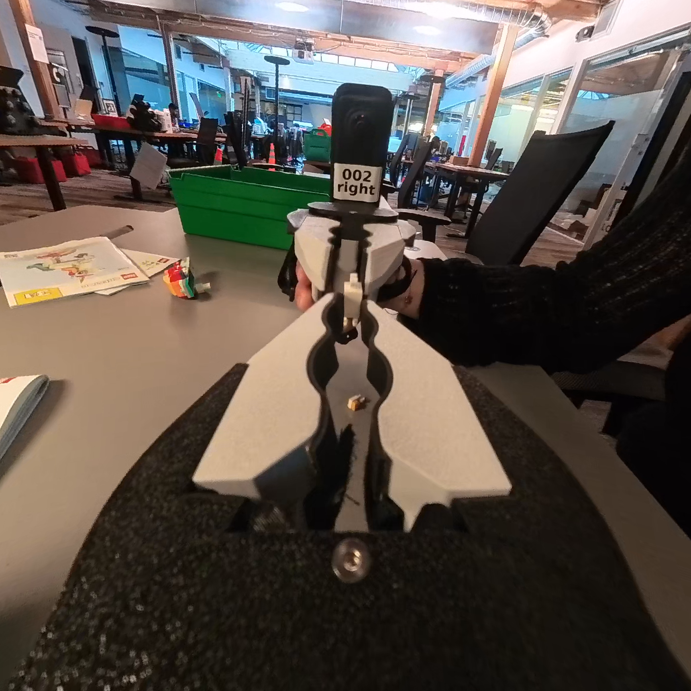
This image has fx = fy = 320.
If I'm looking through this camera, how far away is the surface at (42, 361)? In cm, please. Estimated at 26.1 cm.
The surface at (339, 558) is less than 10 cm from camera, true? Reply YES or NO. YES.
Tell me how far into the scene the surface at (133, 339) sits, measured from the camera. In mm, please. Its depth is about 297 mm.
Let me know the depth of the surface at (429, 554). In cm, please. The depth is 5.1 cm.
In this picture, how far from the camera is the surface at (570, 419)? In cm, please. About 26.9 cm.
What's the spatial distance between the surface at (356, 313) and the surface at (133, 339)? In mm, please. Straight line: 250 mm.
